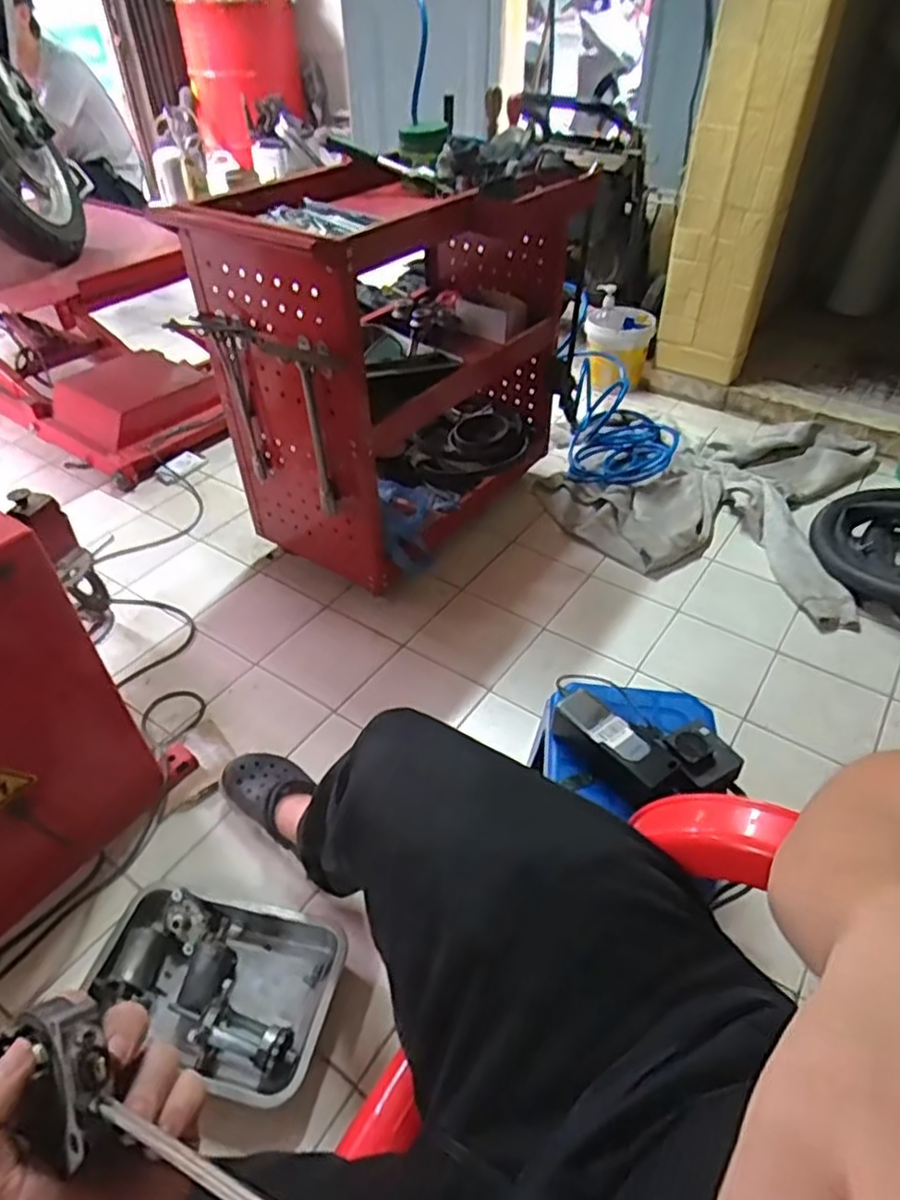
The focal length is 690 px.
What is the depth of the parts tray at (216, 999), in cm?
88.0
